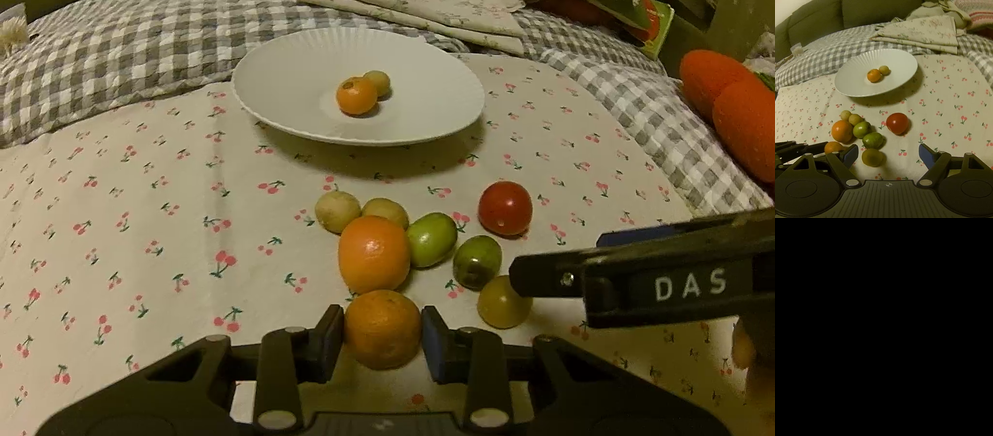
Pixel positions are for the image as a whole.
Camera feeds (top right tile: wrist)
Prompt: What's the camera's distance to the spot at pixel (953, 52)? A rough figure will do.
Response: Approximately 31 cm.

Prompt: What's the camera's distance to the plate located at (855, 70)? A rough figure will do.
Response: Approximately 34 cm.

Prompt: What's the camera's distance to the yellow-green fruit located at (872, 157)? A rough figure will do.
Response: Approximately 18 cm.

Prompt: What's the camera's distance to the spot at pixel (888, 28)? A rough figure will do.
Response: Approximately 45 cm.

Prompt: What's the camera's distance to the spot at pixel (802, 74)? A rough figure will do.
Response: Approximately 42 cm.

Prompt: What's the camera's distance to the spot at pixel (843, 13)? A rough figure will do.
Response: Approximately 69 cm.

